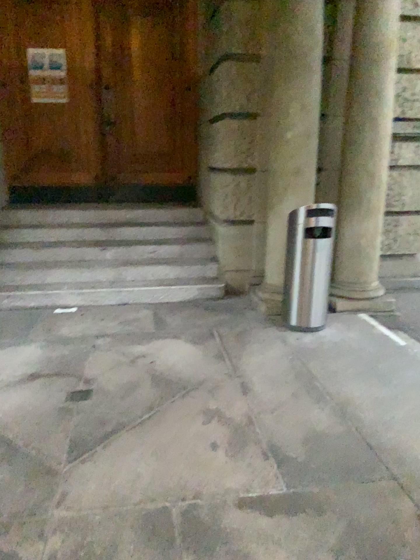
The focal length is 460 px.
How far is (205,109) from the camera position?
484cm

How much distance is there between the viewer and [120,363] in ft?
10.8

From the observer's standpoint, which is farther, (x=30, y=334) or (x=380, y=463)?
(x=30, y=334)

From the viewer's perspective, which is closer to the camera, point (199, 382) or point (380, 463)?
point (380, 463)

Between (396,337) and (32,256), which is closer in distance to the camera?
(396,337)

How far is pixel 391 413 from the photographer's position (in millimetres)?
2666

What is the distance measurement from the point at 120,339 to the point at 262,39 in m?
2.84

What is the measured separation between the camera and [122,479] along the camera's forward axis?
83.0 inches

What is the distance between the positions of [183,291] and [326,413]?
2308mm

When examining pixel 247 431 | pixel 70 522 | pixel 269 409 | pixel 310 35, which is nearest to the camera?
pixel 70 522

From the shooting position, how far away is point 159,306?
14.7 feet

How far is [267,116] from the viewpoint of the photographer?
3.98 metres

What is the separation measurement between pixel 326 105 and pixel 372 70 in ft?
1.50

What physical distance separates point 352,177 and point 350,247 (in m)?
0.64

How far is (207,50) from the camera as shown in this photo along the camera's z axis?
15.6ft

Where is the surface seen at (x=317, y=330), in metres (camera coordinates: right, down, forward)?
(0.91, 0.48, 3.92)

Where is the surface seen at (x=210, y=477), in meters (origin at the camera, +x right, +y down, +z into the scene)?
(0.00, 0.93, 2.12)

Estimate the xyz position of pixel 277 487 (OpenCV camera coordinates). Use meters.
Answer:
(0.30, 0.95, 2.05)

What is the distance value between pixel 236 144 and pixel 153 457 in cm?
315

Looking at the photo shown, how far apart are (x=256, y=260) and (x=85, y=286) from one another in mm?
1704

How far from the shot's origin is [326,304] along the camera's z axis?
4383 mm

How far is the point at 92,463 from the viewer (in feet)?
7.27

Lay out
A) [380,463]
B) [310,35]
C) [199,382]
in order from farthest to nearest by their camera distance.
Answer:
[310,35]
[199,382]
[380,463]
